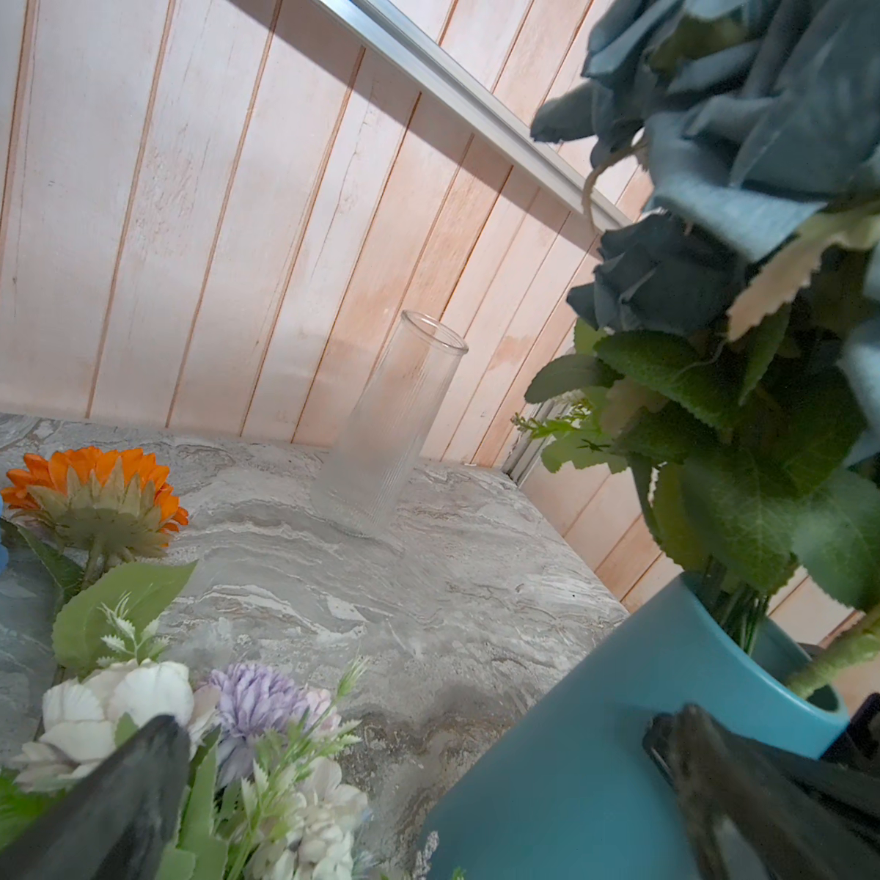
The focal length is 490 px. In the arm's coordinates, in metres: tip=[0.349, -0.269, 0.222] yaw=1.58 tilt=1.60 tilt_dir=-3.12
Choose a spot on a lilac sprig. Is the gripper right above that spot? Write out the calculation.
Lilac sprig: pixel (262, 698)
Spot straight below the gripper: below the picture
Gap right in the picture ~ -0.019 m
Gap up in the picture ~ 0.093 m
Picture right, in the arm's axes = (cos(yaw), sin(yaw)) = (cos(1.58), sin(1.58)) = (-0.009, 1.000)
Picture up, in the arm's axes = (-sin(yaw), cos(yaw)) = (-1.000, -0.009)
Move = gap right * picture right + gap up * picture up = -0.019 * (-0.009, 1.000) + 0.093 * (-1.000, -0.009) = (-0.093, -0.020) m
Target = tip + move = (0.349, -0.269) + (-0.093, -0.020) = (0.256, -0.289) m
Length of the move = sqrt((-0.093)**2 + (-0.020)**2) = 0.095 m
Lined up (within 0.02 m)? 0.095 >= 0.02, so no
